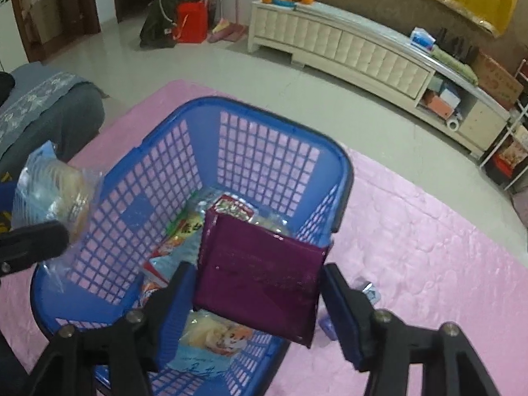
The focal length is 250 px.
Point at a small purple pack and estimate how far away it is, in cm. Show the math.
Location: (257, 277)
Edges: (198, 257), (318, 298)
Size in the image = sqrt((318 - 198)^2 + (298 - 257)^2) = 127 px
Real size ≈ 5.3 cm
Depth = focal length * real size / size in the image = 250 * 5.3 / 127 = 10.4 cm
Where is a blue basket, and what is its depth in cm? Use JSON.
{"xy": [228, 145], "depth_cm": 26.7}
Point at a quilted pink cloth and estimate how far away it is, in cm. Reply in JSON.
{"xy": [434, 268], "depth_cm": 27.9}
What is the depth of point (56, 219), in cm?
8.5
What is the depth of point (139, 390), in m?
0.041
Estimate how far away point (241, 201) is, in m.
0.294
